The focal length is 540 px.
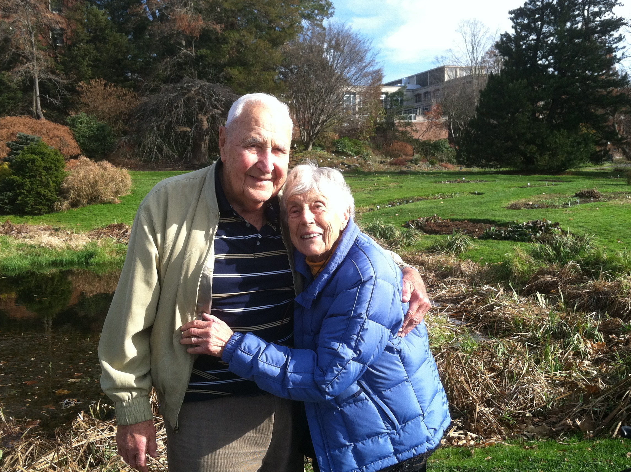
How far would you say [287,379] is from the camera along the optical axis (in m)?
1.77

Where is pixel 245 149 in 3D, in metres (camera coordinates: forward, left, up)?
(1.99, 0.26, 0.32)

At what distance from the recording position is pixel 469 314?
6.47 m

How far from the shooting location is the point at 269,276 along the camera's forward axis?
2.04 meters

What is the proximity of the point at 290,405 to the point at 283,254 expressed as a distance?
592mm

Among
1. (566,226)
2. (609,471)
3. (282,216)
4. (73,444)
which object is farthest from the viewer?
(566,226)

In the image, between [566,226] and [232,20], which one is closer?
[566,226]

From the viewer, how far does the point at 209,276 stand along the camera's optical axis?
6.20ft

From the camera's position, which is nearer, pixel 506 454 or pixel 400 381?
pixel 400 381

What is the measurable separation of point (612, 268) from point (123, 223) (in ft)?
37.4

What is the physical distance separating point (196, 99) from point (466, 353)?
21.4 metres

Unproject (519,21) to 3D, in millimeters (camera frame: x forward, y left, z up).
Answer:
(25194, -9399, 9838)

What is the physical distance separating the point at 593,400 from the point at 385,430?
2979mm

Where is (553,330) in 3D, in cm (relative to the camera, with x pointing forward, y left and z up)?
(547, -239, -95)

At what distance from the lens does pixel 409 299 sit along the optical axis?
2071 mm

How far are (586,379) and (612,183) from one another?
15296mm

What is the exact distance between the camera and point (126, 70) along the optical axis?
27.1 m

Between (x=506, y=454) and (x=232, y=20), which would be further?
(x=232, y=20)

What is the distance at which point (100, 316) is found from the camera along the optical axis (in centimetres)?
794

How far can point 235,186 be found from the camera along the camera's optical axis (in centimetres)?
202

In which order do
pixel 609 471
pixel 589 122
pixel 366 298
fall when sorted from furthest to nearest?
1. pixel 589 122
2. pixel 609 471
3. pixel 366 298

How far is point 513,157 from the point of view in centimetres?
2424

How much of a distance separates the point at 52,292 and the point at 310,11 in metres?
29.6
